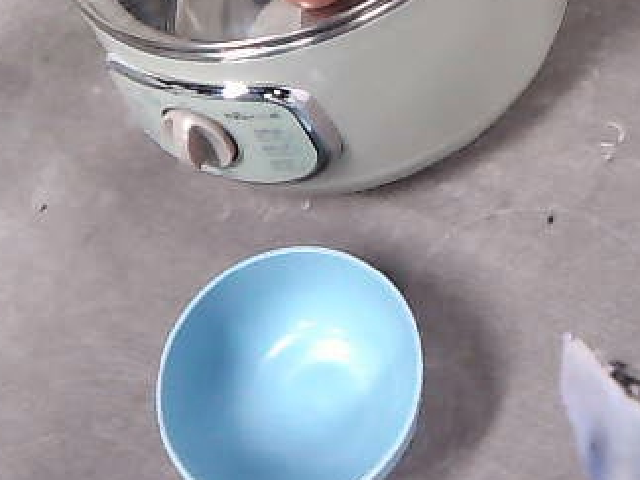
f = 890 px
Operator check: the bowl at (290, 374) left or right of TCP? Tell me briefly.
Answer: The bowl? right.
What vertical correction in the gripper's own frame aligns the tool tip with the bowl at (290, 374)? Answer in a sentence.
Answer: Move 15.8 centimetres down.
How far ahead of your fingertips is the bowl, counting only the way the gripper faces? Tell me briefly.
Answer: Roughly 25.2 centimetres.
